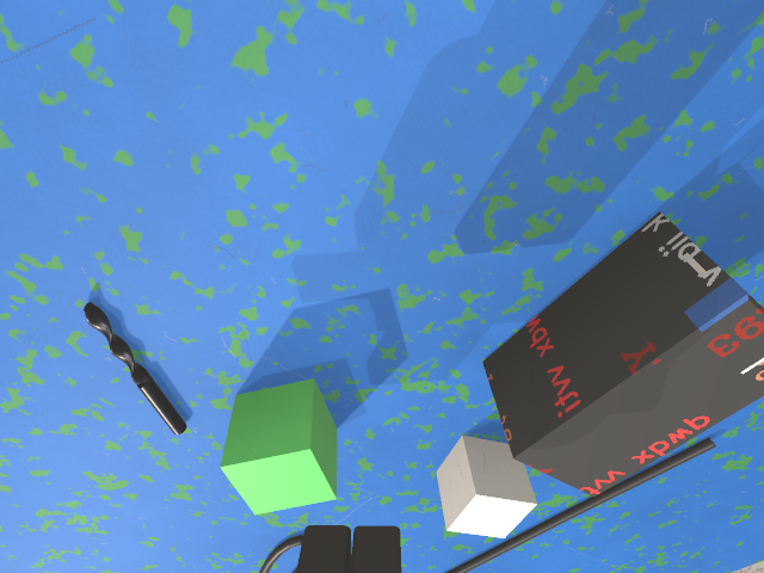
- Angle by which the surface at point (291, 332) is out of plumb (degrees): 90
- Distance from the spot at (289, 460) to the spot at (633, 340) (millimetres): 106
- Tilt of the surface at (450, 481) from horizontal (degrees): 90
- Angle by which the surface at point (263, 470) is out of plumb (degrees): 90
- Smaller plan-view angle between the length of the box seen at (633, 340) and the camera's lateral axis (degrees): 52
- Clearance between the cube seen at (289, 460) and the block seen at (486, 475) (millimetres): 50
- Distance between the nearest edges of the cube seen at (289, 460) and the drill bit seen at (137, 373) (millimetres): 22
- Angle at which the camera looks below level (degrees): 53
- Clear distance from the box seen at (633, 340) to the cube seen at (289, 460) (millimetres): 59
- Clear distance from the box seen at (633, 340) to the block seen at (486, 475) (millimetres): 29
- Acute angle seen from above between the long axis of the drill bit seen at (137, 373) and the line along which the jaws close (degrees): 77
